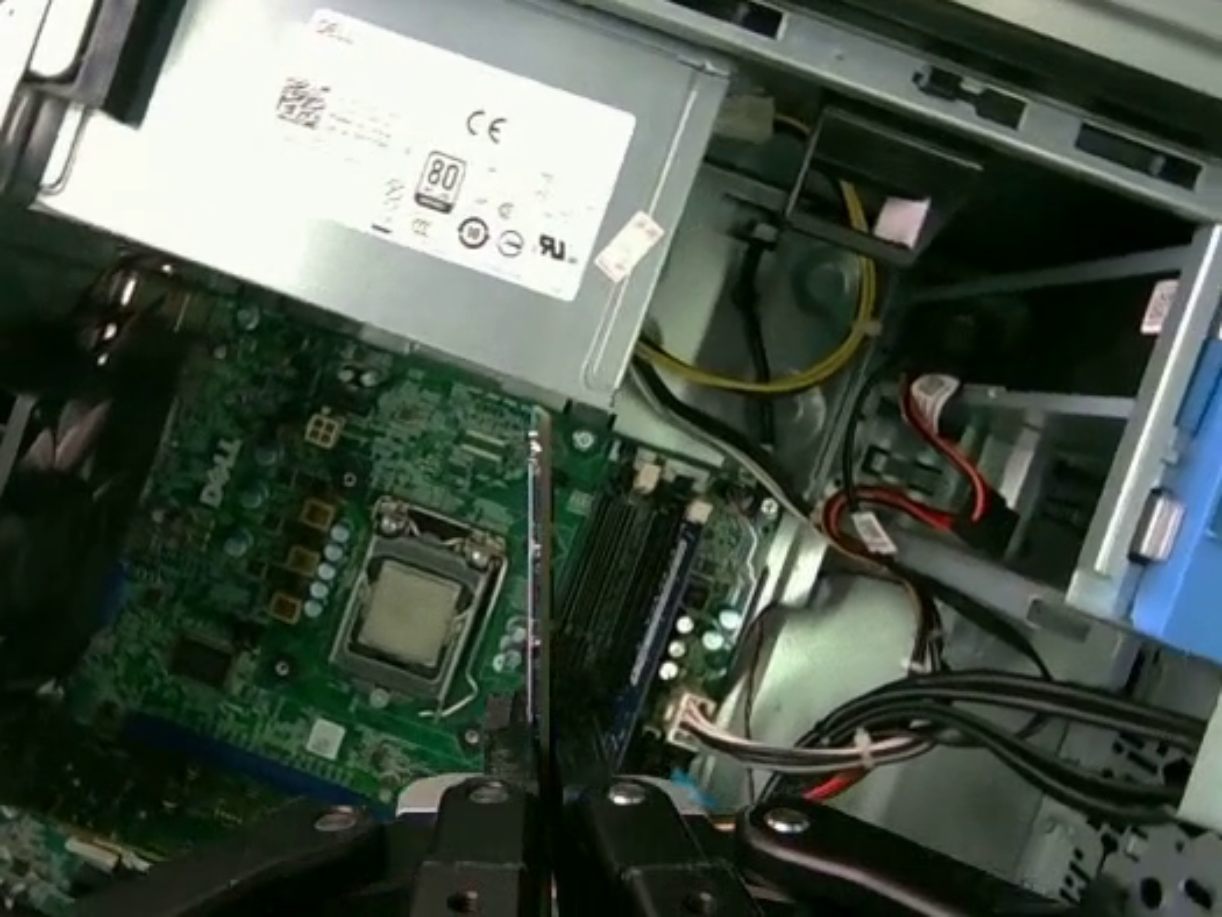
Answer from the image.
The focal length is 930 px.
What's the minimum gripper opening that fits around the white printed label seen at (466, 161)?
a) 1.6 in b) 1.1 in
a)

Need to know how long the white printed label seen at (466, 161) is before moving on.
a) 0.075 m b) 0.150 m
a)

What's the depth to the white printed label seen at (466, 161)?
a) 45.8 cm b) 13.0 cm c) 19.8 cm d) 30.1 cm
c)

